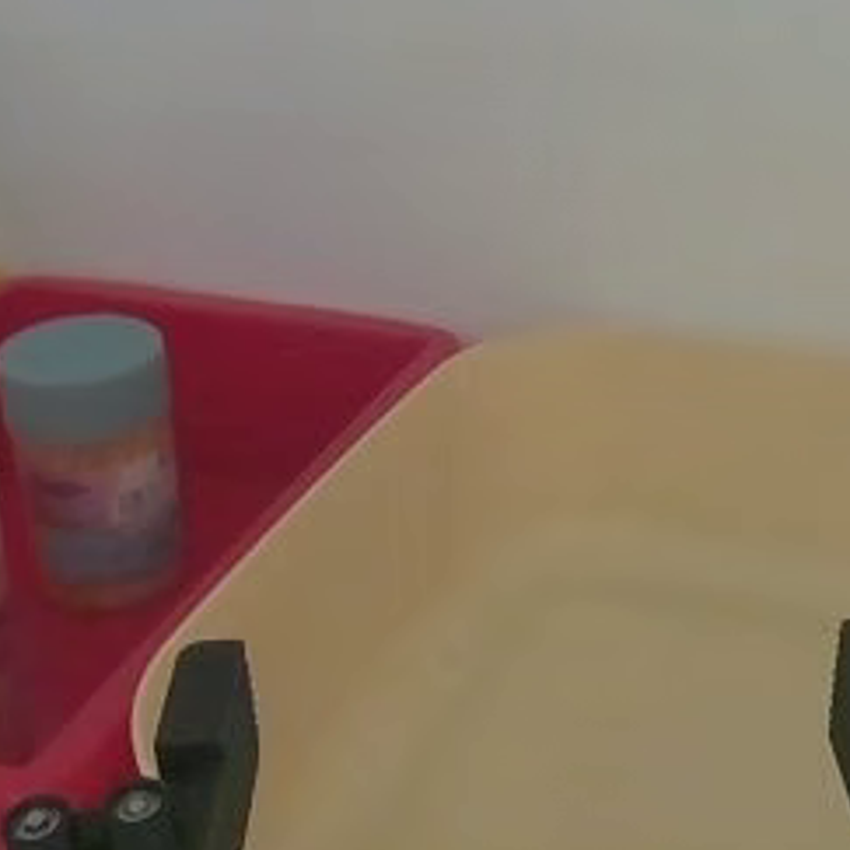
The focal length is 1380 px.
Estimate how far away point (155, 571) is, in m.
0.42
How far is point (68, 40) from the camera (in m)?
0.47
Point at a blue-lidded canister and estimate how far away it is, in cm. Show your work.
Location: (82, 379)
Endpoints: (73, 320), (120, 603)
Size in pixels = √((120 − 73)² + (603 − 320)²) = 287 px
Real size ≈ 8.7 cm
Distance from the camera = focal length × real size ÷ size in pixels = 1380 × 8.7 ÷ 287 = 41.8 cm
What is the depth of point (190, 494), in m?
0.47
